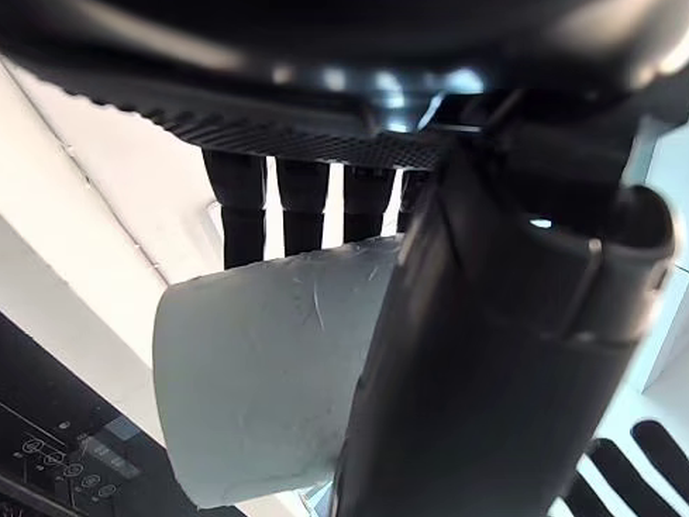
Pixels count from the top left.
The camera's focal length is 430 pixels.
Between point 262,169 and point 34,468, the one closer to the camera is point 262,169.
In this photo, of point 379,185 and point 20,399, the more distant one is point 20,399.
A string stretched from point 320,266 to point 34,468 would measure 41 cm.
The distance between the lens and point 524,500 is 6 cm.
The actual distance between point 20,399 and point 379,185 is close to 34 cm.
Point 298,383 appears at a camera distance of 10 cm.
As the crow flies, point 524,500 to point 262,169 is 10 cm.
